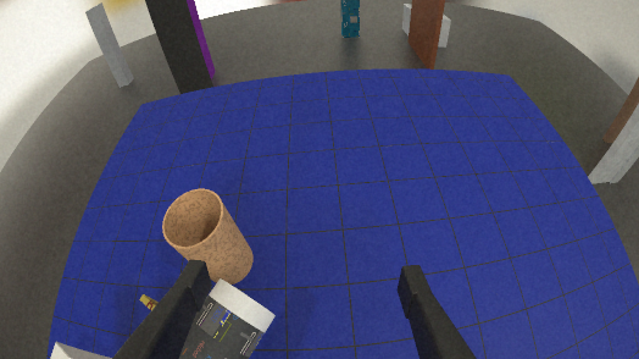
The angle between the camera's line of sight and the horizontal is 50 deg.
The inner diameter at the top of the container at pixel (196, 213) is 45 mm.
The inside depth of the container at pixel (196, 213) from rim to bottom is 72 mm.
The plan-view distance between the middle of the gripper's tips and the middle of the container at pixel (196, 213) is 93 mm.
